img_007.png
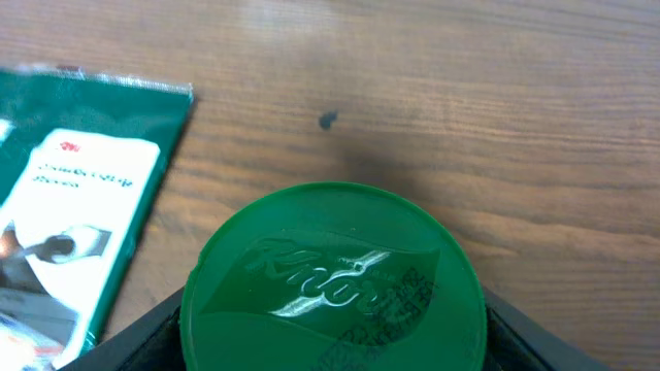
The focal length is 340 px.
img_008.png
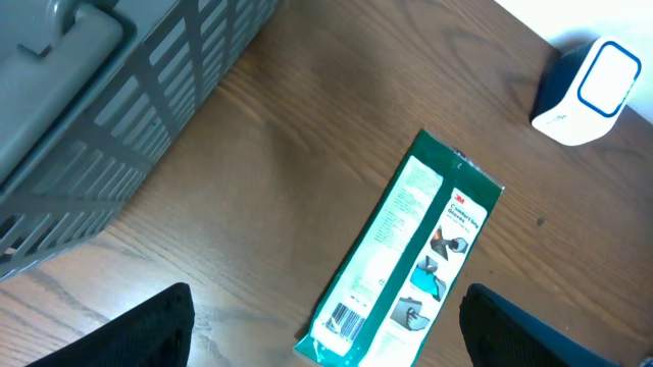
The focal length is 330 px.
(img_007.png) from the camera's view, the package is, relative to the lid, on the left.
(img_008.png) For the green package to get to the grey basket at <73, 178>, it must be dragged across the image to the left.
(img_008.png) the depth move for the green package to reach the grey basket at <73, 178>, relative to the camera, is closer
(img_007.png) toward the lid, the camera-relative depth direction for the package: closer
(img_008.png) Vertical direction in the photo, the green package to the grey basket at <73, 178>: up.
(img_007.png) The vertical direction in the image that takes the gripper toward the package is up.
